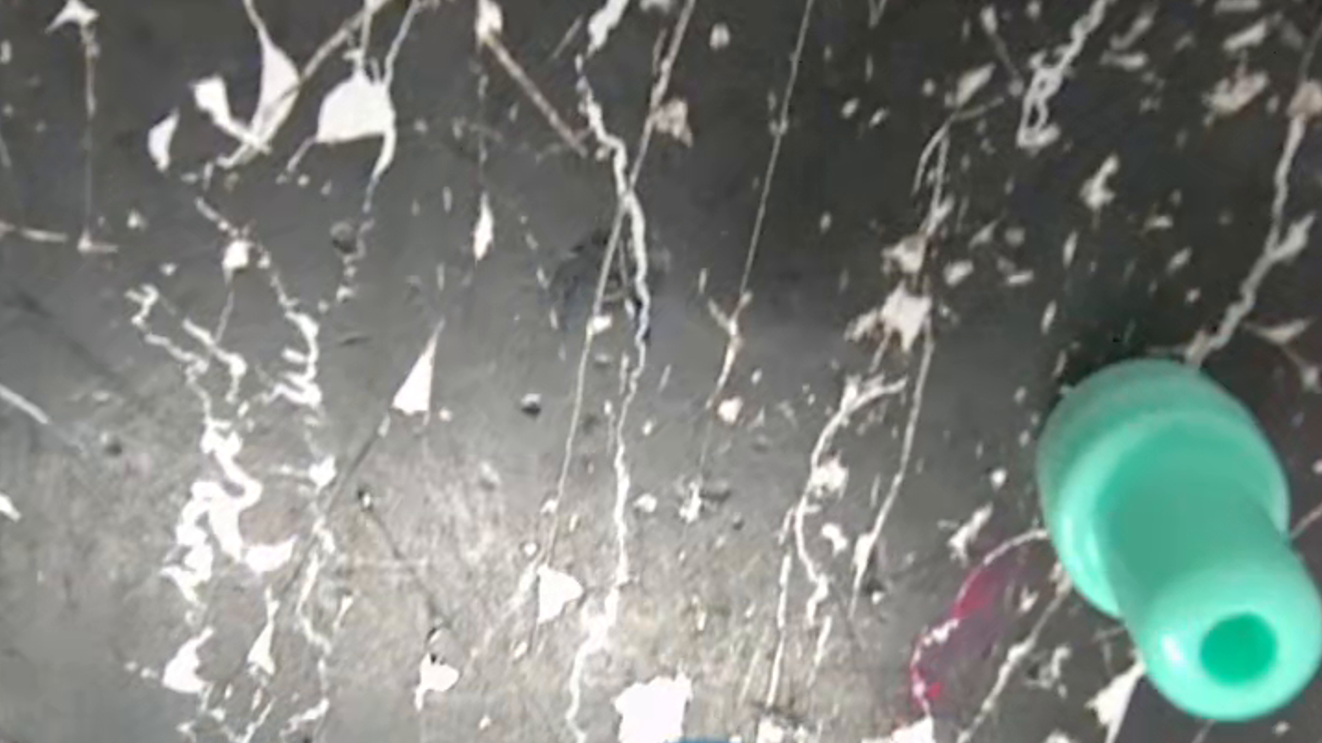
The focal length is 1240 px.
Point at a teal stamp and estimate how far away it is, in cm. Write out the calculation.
Position in the image: (1176, 535)
Edges: (1113, 365), (1249, 718)
Span in pixels = sqrt((1249 - 1113)^2 + (718 - 365)^2) = 378 px
Physical span ≈ 3.9 cm
Distance = focal length * physical span / span in pixels = 1240 * 3.9 / 378 = 12.8 cm
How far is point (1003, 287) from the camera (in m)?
0.148
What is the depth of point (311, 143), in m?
0.147
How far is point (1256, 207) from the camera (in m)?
0.143
